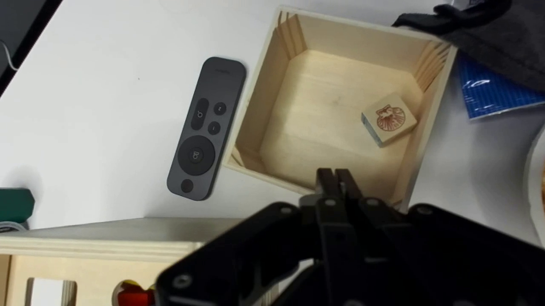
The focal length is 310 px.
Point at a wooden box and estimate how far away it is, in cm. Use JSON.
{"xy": [337, 62], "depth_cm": 28.3}
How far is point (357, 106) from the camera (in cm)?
27.3
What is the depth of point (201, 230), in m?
0.194
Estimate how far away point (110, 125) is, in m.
0.333
